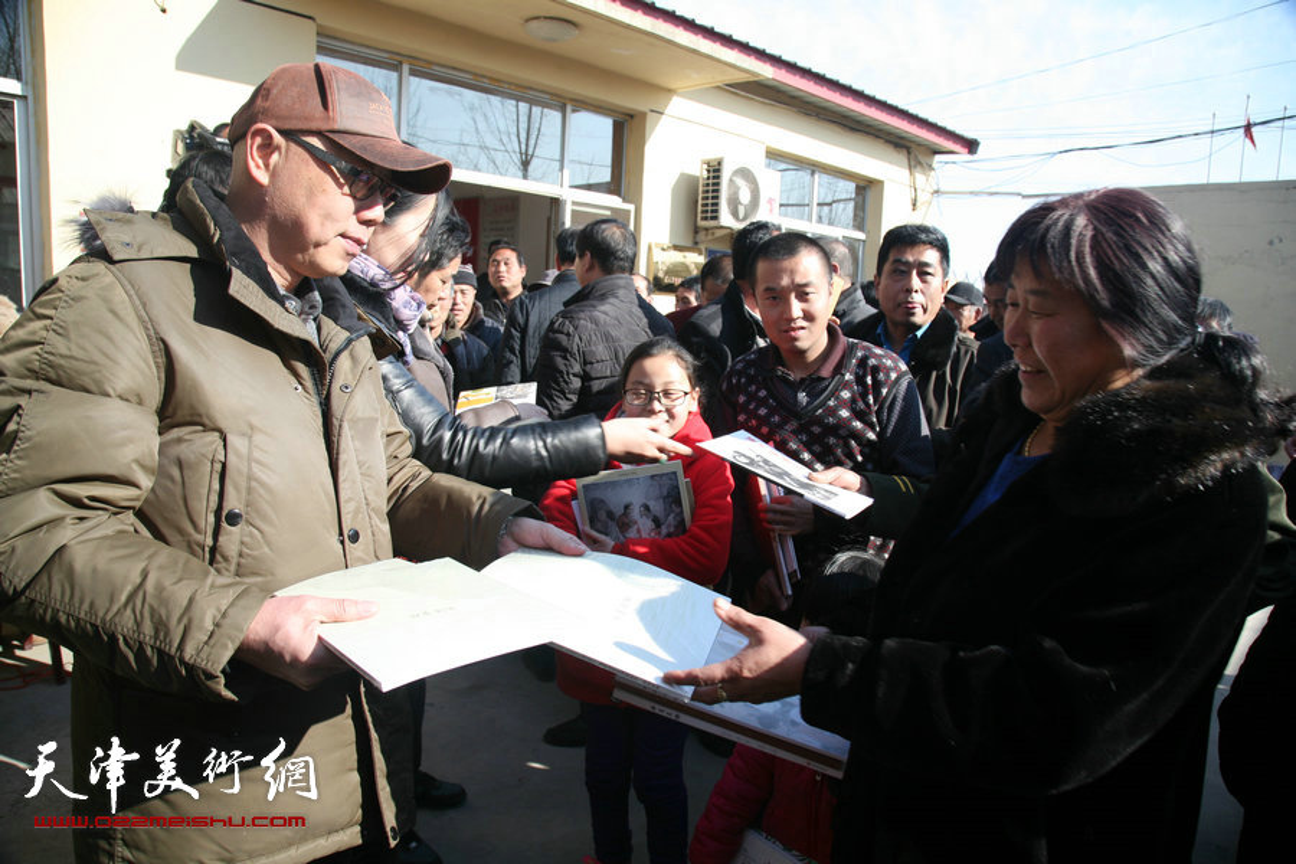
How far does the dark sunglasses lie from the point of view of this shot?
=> 1116 millimeters
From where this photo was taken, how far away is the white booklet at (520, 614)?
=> 1028 millimeters
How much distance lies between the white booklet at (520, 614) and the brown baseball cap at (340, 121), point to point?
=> 622 millimeters
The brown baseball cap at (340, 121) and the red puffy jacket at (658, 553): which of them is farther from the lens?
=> the red puffy jacket
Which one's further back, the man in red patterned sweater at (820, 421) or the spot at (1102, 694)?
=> the man in red patterned sweater at (820, 421)
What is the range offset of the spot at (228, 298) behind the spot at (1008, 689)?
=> 147 millimeters
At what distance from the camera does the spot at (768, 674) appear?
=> 998 millimeters
